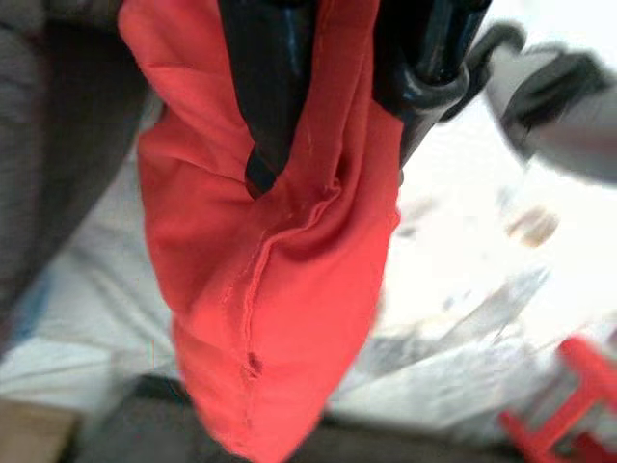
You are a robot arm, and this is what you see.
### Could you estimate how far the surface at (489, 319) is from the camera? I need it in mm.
Approx. 906 millimetres.

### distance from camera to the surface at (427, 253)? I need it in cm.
Approx. 80.3 centimetres.

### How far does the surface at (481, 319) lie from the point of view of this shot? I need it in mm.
Approx. 903 millimetres.

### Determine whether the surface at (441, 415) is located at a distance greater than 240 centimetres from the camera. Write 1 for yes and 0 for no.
0

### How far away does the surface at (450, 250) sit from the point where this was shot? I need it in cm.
Approx. 80.7 centimetres.

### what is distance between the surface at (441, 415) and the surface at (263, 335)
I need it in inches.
Approx. 44.3 inches.

